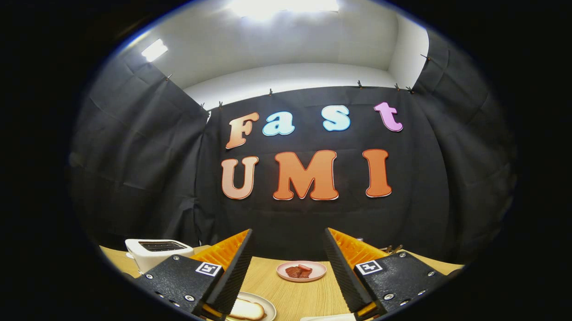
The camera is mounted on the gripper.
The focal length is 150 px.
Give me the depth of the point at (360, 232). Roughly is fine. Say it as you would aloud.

Six hundred thirty millimetres.

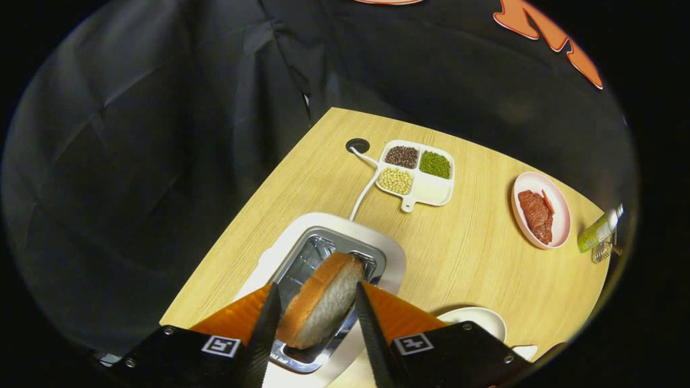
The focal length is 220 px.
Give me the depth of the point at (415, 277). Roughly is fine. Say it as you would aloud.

Three hundred seventeen millimetres.

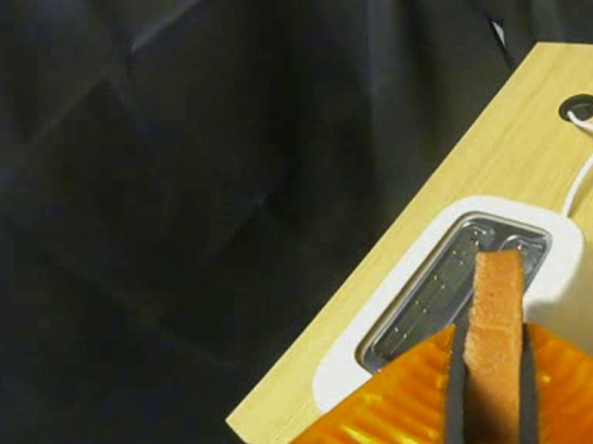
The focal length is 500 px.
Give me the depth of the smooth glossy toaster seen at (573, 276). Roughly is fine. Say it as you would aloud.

Two hundred sixty-six millimetres.

